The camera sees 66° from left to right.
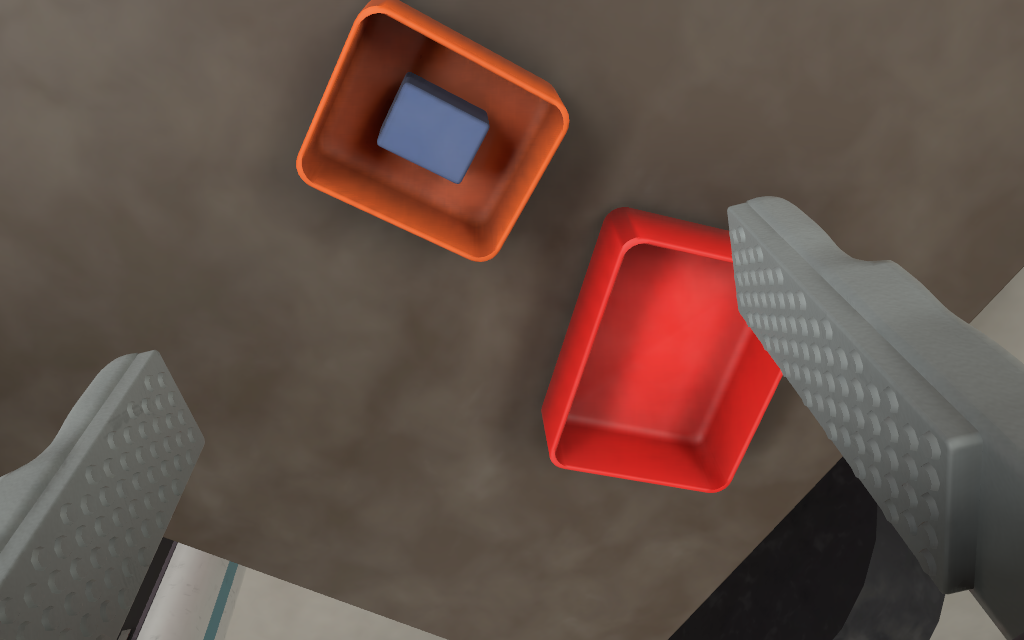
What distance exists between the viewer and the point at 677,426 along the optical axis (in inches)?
17.58

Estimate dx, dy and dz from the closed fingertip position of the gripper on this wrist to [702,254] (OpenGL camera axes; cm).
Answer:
(9.6, 3.1, -20.5)

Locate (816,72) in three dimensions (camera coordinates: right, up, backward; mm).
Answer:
(140, 114, -362)

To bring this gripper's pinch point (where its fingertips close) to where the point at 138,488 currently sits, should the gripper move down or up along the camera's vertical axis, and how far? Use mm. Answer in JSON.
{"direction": "down", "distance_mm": 25}

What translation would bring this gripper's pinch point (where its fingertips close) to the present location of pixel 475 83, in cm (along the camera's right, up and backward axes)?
(-0.5, 10.7, -20.5)

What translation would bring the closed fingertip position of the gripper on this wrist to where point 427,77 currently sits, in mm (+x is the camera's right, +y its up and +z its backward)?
(-26, 109, -203)

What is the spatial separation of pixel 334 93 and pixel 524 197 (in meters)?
0.095

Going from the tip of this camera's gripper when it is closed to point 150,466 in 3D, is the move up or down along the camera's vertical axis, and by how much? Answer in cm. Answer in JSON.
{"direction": "down", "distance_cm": 2.3}

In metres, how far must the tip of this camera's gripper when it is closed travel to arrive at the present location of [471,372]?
0.279

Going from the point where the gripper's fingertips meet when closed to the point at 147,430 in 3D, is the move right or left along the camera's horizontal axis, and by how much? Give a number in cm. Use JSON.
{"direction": "left", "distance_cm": 5.0}

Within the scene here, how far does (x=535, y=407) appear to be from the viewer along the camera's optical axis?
1.434ft

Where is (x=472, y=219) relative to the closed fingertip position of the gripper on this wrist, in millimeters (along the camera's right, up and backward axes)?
(-8, 50, -233)

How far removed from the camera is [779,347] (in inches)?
4.90

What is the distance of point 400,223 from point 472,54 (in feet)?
0.249

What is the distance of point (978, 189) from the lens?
1.297ft

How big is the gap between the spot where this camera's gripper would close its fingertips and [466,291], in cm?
25.6

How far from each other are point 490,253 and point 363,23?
4.23 inches

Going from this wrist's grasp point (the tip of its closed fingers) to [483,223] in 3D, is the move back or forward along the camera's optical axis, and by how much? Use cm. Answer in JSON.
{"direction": "forward", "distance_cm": 23.2}

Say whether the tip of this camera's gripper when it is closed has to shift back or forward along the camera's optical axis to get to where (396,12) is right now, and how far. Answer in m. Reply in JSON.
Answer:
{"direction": "forward", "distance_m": 0.152}

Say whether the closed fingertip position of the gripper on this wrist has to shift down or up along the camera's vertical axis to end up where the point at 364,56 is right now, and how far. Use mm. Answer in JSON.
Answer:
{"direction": "up", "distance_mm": 116}
